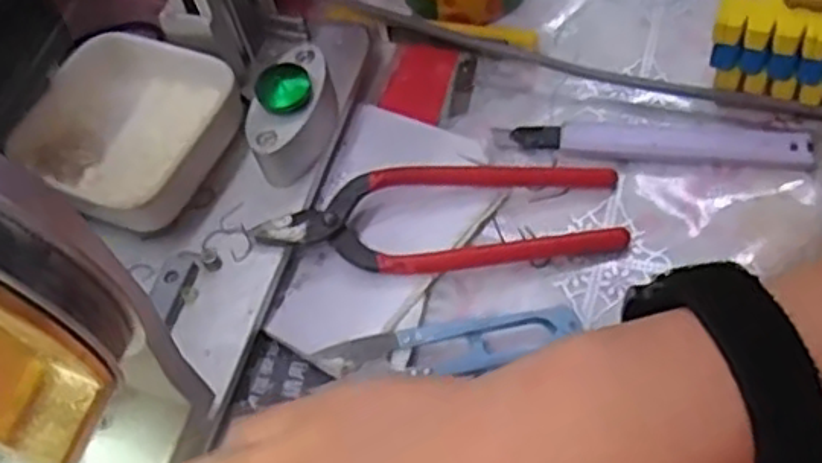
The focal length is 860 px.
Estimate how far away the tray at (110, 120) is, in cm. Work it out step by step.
Edge pixels: (199, 51), (81, 210)
Real size across the view ≈ 8.4 cm
Size in pixels = √((199 − 81)² + (210 − 51)²) = 198 px
Depth = focal length × real size ÷ size in pixels = 860 × 8.4 ÷ 198 = 36.5 cm
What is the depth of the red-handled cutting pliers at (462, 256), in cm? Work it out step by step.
Edge pixels: (251, 231), (628, 231)
Real size across the view ≈ 15.5 cm
Size in pixels = 628 − 251 = 377 px
Depth = focal length × real size ÷ size in pixels = 860 × 15.5 ÷ 377 = 35.4 cm
